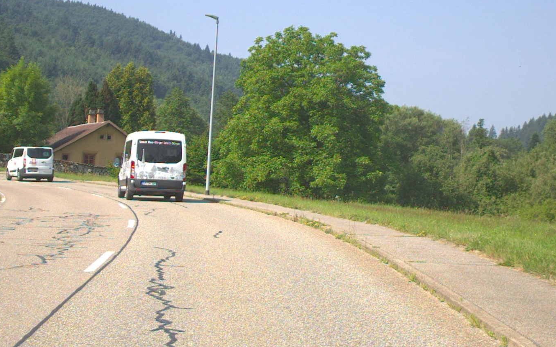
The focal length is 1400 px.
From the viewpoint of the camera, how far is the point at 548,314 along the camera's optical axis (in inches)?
497

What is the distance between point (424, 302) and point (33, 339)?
15.0 ft

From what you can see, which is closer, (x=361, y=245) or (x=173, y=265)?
(x=173, y=265)

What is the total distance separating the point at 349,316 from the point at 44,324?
9.15 feet

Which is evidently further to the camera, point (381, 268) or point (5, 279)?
point (381, 268)

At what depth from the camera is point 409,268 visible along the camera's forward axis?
1772 centimetres

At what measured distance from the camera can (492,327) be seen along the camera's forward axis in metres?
11.8

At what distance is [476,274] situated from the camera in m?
16.7

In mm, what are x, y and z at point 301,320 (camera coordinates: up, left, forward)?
(-1294, -206, 12481)

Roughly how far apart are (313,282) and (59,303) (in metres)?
3.61

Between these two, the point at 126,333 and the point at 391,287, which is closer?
the point at 126,333

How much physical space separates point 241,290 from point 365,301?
1725 mm

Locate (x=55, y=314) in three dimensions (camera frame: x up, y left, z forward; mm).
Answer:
(-1262, 2013, 12665)

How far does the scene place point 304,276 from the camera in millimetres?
16981

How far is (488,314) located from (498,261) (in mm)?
6817

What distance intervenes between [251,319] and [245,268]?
555 cm

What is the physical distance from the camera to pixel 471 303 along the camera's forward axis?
43.6 ft

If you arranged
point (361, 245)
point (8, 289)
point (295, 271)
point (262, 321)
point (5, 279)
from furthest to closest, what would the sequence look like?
point (361, 245)
point (295, 271)
point (5, 279)
point (8, 289)
point (262, 321)

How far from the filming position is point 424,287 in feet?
51.1

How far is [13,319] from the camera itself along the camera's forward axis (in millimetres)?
12257

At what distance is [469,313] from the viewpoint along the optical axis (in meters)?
12.9

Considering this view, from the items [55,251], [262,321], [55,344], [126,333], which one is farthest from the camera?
[55,251]

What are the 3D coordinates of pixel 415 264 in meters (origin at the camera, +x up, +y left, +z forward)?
(-1.16, -1.75, 18.01)
